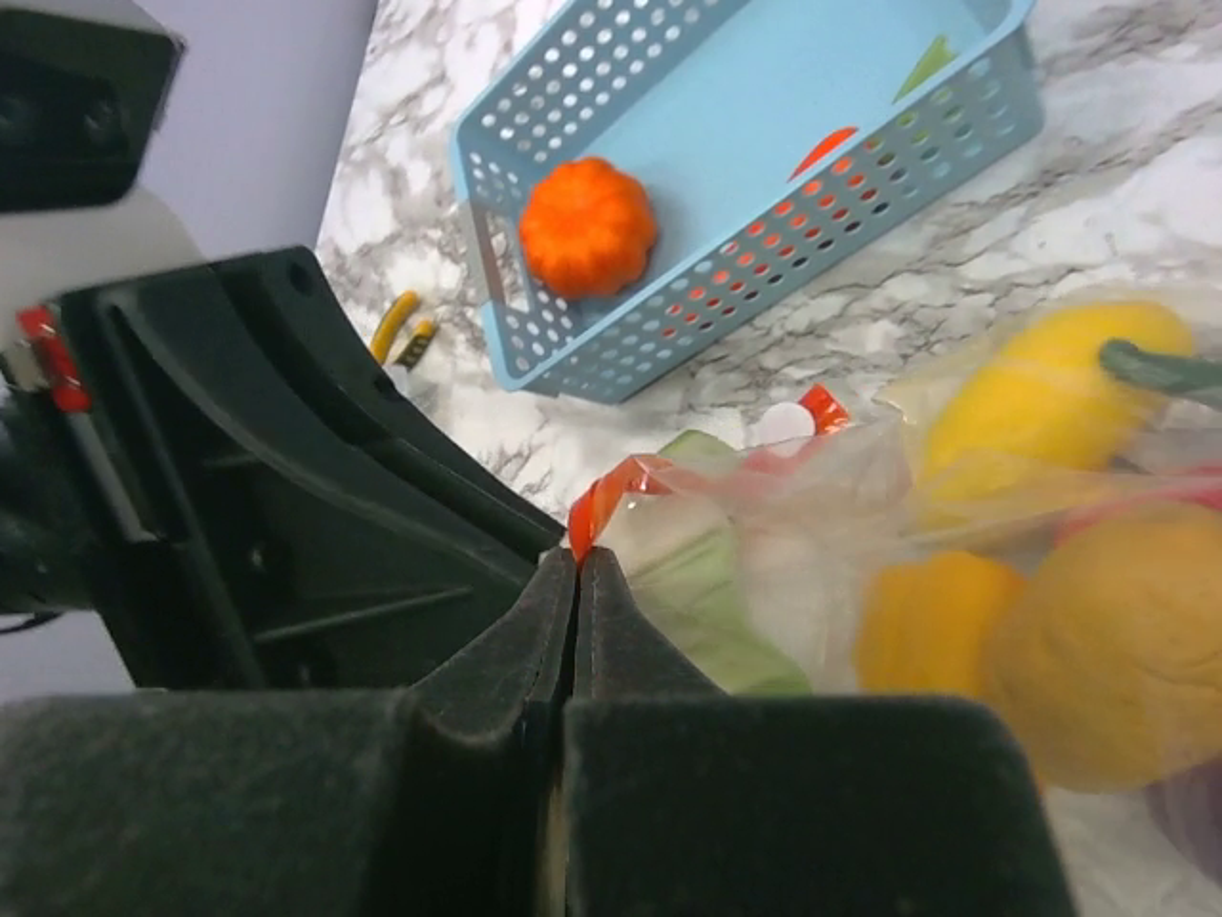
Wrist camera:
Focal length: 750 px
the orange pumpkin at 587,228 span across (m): 0.079
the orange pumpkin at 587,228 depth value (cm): 43.1
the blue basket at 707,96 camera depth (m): 0.459
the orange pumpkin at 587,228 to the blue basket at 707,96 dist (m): 0.120
